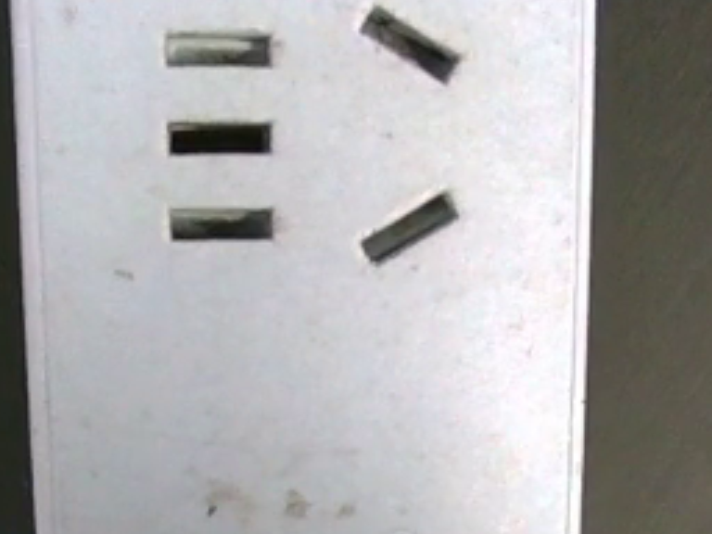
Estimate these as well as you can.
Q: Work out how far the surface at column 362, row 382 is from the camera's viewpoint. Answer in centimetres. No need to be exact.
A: approximately 8 cm
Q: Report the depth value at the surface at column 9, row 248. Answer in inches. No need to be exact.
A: approximately 4 in
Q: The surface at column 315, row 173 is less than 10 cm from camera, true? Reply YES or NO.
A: YES
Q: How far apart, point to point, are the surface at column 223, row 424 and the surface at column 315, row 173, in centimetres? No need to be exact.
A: approximately 2 cm
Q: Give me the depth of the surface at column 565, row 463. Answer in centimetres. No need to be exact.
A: approximately 9 cm
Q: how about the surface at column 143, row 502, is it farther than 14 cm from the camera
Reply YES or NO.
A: NO
